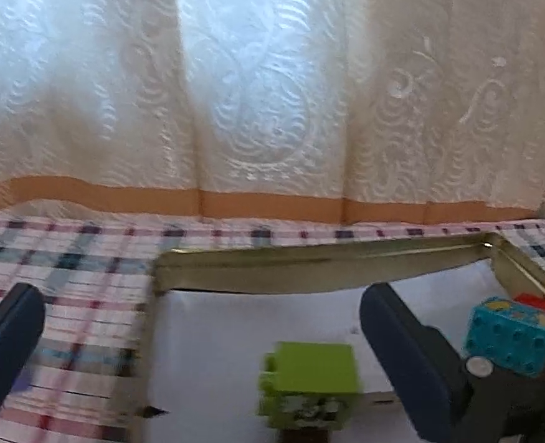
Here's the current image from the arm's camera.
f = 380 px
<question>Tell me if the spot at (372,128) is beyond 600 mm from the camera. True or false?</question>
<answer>false</answer>
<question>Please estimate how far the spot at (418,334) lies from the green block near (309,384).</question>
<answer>About 85 mm.</answer>
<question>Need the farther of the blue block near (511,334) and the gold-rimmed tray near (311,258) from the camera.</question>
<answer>The more distant is the gold-rimmed tray.</answer>
